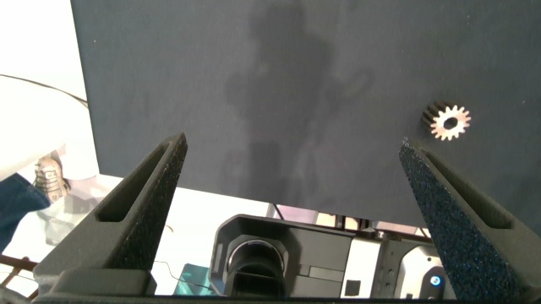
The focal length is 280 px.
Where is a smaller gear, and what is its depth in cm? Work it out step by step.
Location: (445, 118)
Endpoints: (441, 139), (450, 104)
Size in the image = √((450 - 441)² + (139 - 104)²) = 36 px
Real size ≈ 4.1 cm
Distance = focal length · real size / size in the image = 280 · 4.1 / 36 = 31.9 cm
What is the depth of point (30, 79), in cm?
115.1
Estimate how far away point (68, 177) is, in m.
1.375
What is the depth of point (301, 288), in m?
0.479
